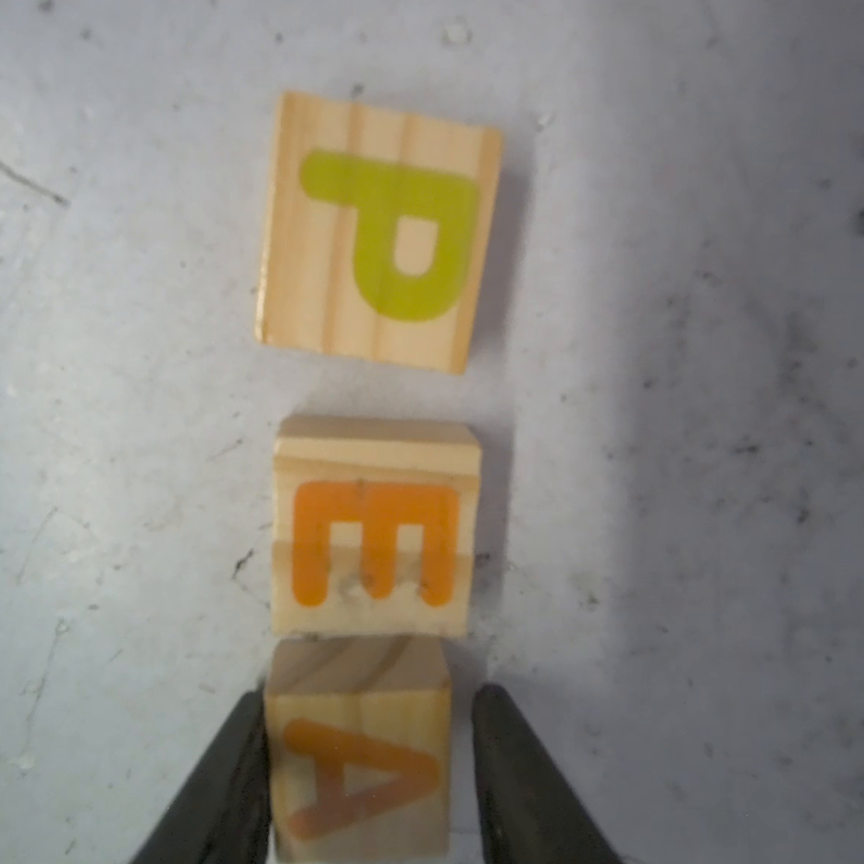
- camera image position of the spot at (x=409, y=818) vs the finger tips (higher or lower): lower
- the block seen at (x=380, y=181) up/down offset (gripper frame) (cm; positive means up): 8
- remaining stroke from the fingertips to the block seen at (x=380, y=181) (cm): 1
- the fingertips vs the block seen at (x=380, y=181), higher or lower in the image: lower
